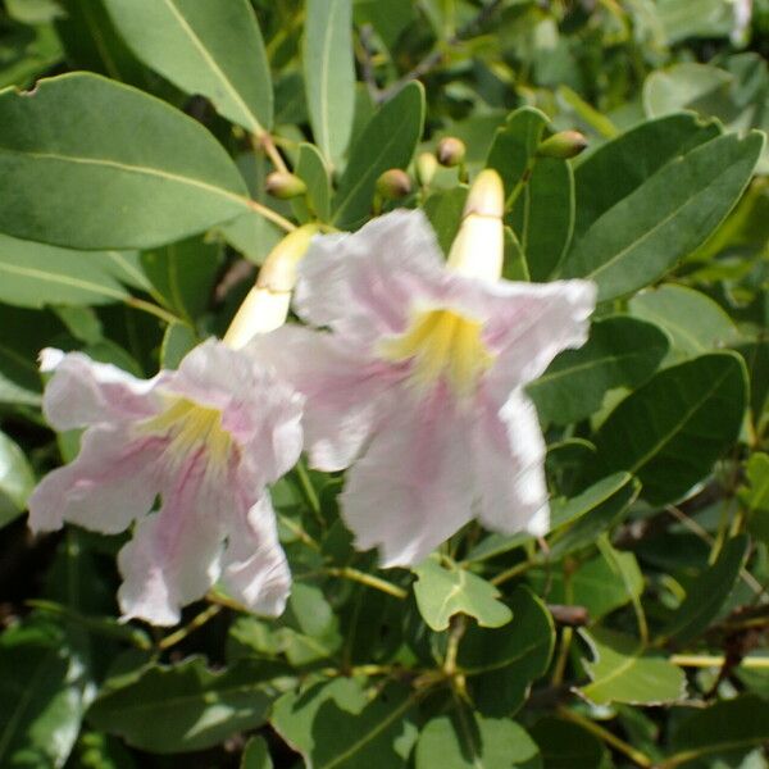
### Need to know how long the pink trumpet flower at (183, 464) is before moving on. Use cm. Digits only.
7.0

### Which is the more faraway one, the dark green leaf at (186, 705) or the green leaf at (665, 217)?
dark green leaf

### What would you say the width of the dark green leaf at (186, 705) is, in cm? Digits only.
1.9

